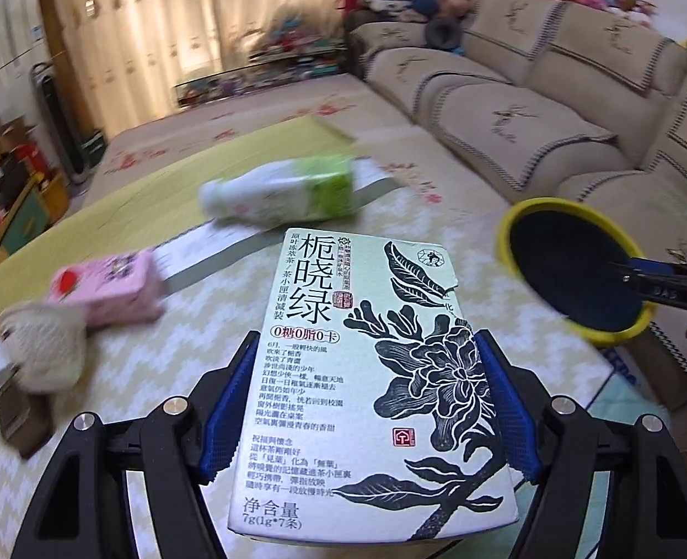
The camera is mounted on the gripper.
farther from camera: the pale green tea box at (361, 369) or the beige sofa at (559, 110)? the beige sofa
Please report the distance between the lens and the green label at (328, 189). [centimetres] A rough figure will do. ~29 cm
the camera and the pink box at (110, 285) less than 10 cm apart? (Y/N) N
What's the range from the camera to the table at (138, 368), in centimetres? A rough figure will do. ~23 cm
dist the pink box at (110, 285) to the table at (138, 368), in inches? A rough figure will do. ~3 in
